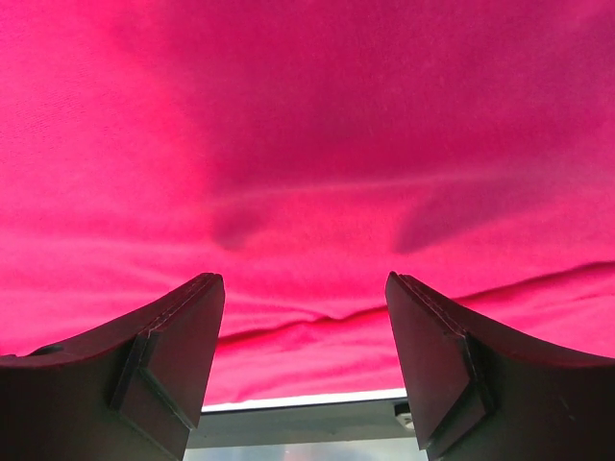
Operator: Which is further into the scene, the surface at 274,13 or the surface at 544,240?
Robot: The surface at 544,240.
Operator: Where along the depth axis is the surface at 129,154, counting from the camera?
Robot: ~11.6 cm.
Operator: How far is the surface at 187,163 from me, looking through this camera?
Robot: ~11.8 cm.
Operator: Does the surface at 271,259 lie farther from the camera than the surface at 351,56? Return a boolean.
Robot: True
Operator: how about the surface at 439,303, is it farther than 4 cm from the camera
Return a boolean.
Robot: True
